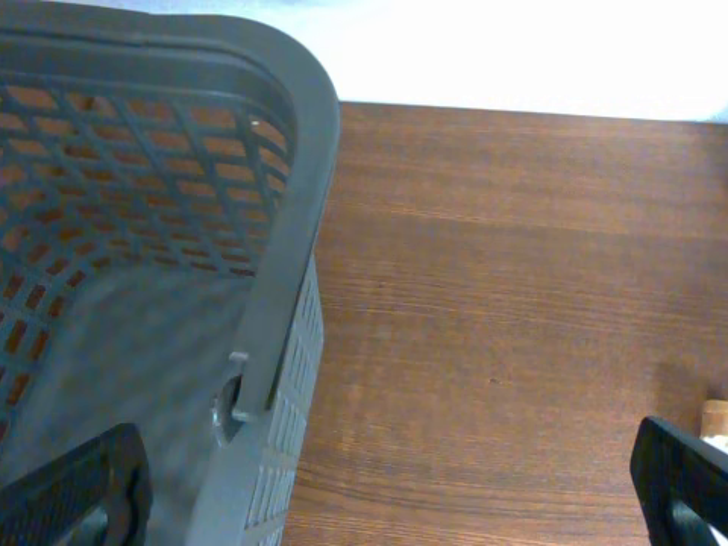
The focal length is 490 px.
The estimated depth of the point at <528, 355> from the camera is 436 millimeters.
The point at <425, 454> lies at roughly 411 millimeters from the camera.
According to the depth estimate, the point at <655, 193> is 490 millimeters from the camera.
